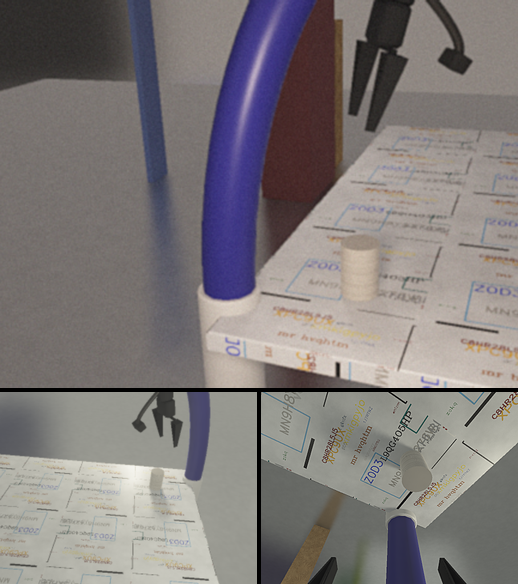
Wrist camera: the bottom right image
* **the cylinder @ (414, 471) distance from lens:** 25.1 centimetres
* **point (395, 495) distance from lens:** 37.8 centimetres
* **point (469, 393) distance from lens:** 25.2 centimetres
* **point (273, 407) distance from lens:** 26.7 centimetres
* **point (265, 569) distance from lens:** 189.5 centimetres
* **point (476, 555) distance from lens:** 167.0 centimetres
